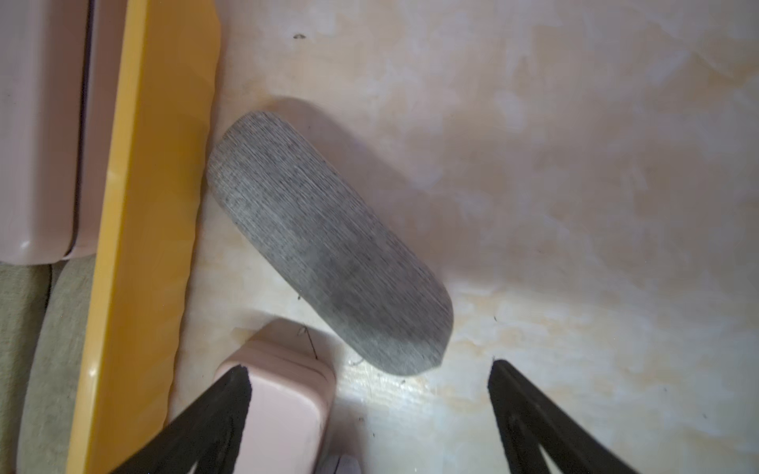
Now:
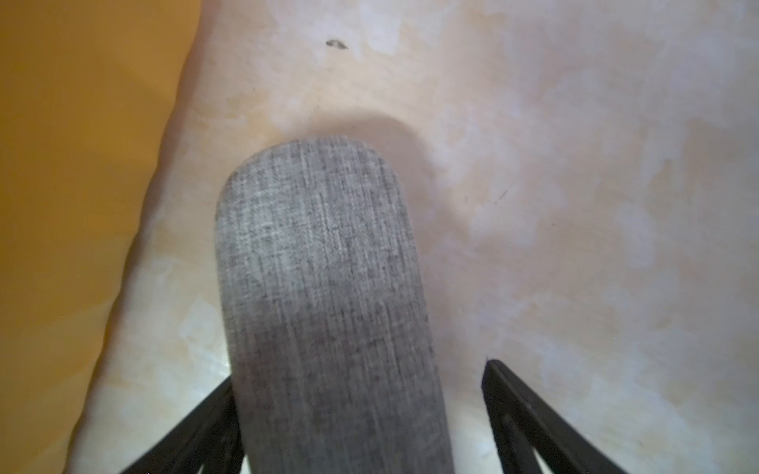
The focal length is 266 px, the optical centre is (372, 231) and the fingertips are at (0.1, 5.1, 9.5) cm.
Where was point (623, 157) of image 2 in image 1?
[492, 62]
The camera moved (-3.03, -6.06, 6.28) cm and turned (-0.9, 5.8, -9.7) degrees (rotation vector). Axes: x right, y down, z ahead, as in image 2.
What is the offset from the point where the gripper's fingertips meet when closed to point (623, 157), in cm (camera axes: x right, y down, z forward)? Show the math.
Same point in image 1: (492, 62)
Lens distortion: small
With the camera's turn undone = (492, 62) rotated by (0.9, -5.8, 9.7) degrees = (488, 83)
Parallax in x = 488 − 623 = -135 px
Pixels from centre = 488 − 372 = 116 px
Depth = (focal length × move right − pixels from centre × move ahead) ÷ parallax = (266 × (-3.03) − 116 × 6.28) ÷ (-135) = (-805.98 − 728.48) ÷ (-135) = -1534.46 ÷ (-135) = 11.4 cm
Right of the camera ≈ 10.8 cm
Down from the camera ≈ -2.9 cm
Offset = (right, down, depth) − fingertips = (10.8, -2.9, 11.4) − (0.1, 5.1, 9.5) = (10.7, -8.0, 1.9) cm
Between the fingers? no
